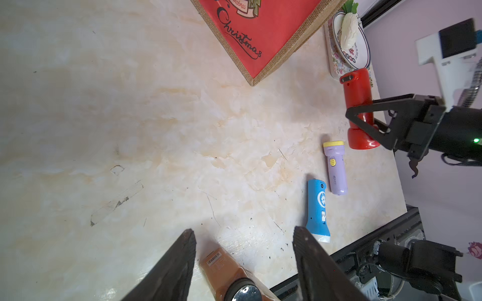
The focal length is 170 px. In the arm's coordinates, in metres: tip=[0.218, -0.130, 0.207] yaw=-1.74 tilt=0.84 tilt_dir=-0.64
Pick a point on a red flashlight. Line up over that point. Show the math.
Red flashlight: pixel (355, 80)
Where the gripper would land: (188, 209)
Error right in the image ≈ 0.216 m
Error up in the image ≈ 0.181 m
Image right, in the arm's axes = (cos(yaw), sin(yaw)) = (cos(-1.74), sin(-1.74)) = (-0.168, -0.986)
Image up, in the arm's axes = (-sin(yaw), cos(yaw)) = (0.986, -0.168)
Move = error right * image right + error up * image up = 0.216 * (-0.168, -0.986) + 0.181 * (0.986, -0.168) = (0.142, -0.243) m
Target = tip + move = (0.218, -0.130) + (0.142, -0.243) = (0.360, -0.373) m
Length of the move = sqrt(0.142^2 + (-0.243)^2) = 0.281 m
Lined up already (within 0.02 m)? 0.281 >= 0.02, so no
